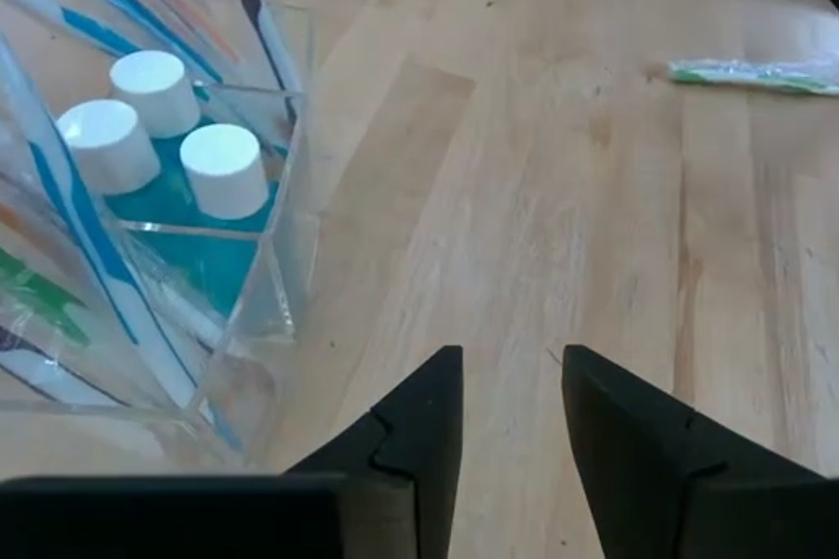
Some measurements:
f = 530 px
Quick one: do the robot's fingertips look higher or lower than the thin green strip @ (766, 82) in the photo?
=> The robot's fingertips are lower in the photo.
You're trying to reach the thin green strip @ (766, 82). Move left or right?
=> Confirmed: right.
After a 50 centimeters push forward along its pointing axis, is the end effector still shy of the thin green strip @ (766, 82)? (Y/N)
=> N
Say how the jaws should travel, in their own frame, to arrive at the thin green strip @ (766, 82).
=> Go 21.1 centimeters right, 5.4 centimeters up and 31.0 centimeters forward.
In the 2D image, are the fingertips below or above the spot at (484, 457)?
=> In the 2D image, the fingertips are above the spot at (484, 457).
